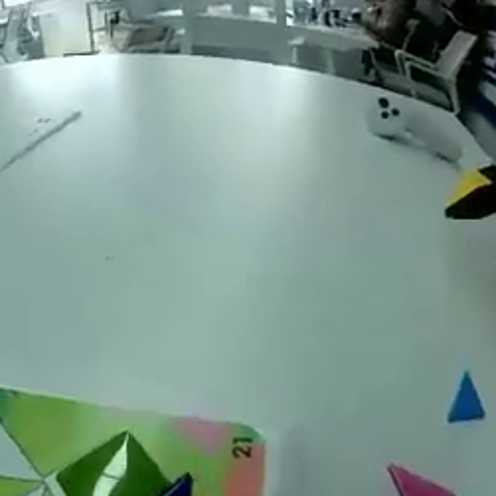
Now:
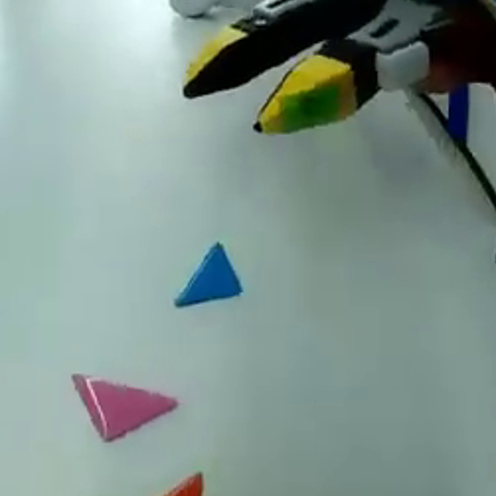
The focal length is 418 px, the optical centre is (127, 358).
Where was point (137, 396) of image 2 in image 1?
[430, 487]
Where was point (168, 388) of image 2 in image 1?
[449, 484]
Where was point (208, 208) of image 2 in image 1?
[454, 343]
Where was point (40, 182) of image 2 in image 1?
[326, 285]
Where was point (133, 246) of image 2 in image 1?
[413, 365]
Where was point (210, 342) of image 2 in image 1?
[468, 452]
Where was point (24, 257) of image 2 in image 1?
[333, 355]
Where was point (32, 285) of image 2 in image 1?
[345, 383]
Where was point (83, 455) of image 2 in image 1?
out of view
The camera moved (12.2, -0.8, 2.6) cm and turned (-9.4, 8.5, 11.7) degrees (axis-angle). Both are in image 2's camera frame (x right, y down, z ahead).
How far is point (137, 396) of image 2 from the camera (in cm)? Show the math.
Match in image 1: (430, 487)
Lens distortion: too large to triangulate
Estimated depth: about 15.2 cm
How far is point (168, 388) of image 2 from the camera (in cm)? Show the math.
Match in image 1: (449, 484)
Lens distortion: too large to triangulate
Estimated depth: about 15.3 cm
